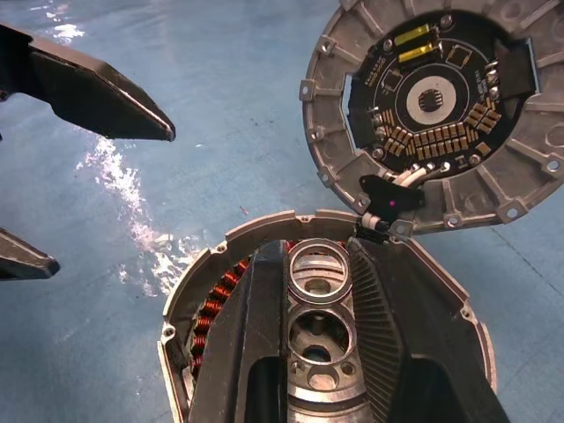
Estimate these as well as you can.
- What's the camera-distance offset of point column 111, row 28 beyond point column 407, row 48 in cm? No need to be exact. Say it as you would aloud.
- twenty-nine centimetres
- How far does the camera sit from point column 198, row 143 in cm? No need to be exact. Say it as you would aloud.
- twenty-four centimetres
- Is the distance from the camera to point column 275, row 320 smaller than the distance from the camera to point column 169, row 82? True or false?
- true
